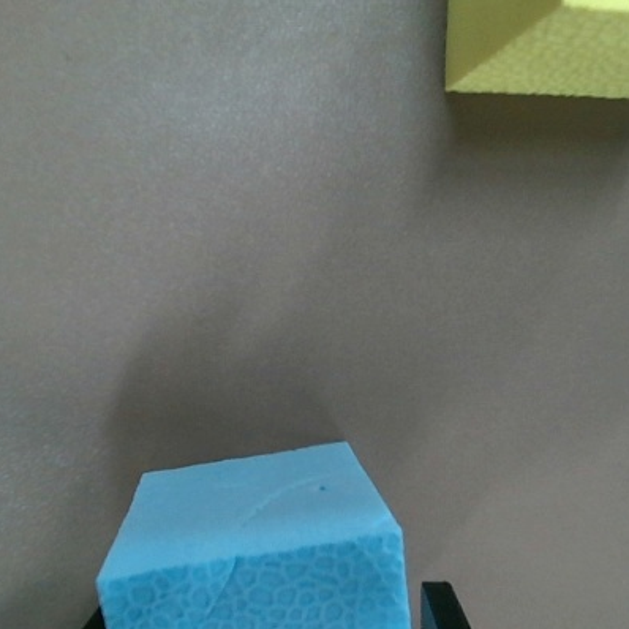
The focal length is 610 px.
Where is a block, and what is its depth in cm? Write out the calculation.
Pixel: (253, 580)
Opposite edges: (107, 625), (406, 596)
Apparent size = √((406 - 107)² + (625 - 596)²) = 300 px
True size ≈ 6.0 cm
Depth = focal length × true size / apparent size = 610 × 6.0 / 300 = 12.2 cm
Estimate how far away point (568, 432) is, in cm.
18.8
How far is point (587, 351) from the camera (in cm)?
18.3
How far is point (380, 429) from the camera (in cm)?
17.9
